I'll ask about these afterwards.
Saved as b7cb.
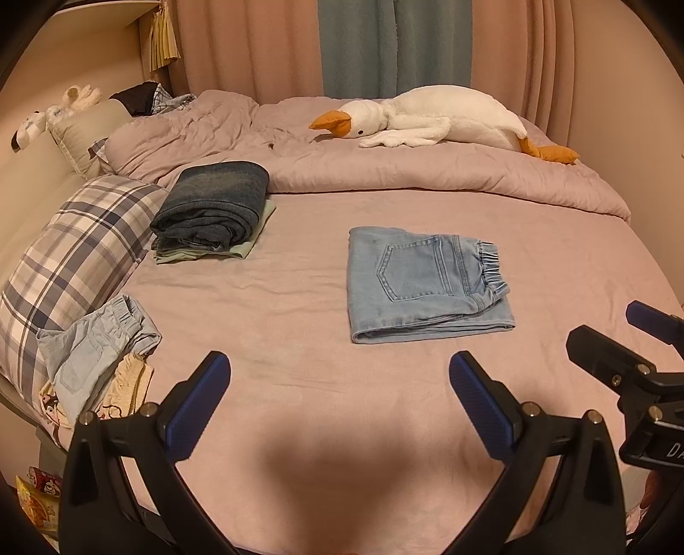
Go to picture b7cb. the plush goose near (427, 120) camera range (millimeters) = 624
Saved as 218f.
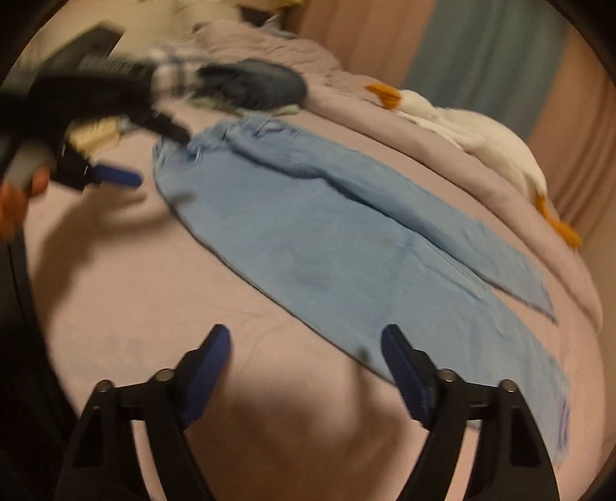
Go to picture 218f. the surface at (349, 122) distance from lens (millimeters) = 478
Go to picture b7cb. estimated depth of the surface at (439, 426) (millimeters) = 235
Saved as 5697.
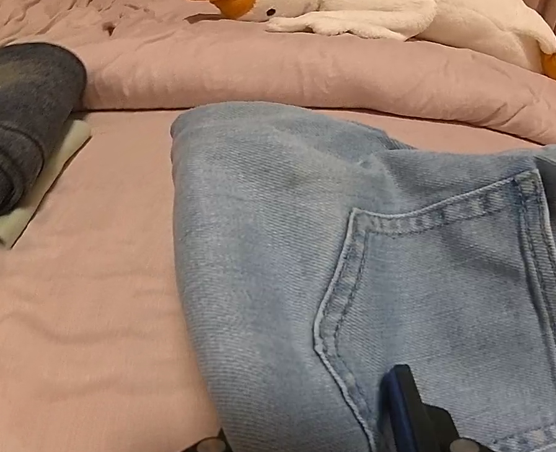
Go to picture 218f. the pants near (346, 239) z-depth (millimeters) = 196
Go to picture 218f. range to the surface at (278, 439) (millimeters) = 88
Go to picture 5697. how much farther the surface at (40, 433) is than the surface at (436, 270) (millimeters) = 30
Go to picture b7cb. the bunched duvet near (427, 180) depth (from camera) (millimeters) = 547
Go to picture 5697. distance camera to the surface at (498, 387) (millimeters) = 102
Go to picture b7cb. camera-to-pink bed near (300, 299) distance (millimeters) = 372
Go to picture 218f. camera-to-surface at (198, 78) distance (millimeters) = 352
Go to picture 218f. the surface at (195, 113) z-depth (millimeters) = 359
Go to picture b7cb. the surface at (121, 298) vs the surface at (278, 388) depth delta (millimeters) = 51
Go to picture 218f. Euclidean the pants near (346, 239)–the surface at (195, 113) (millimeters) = 410
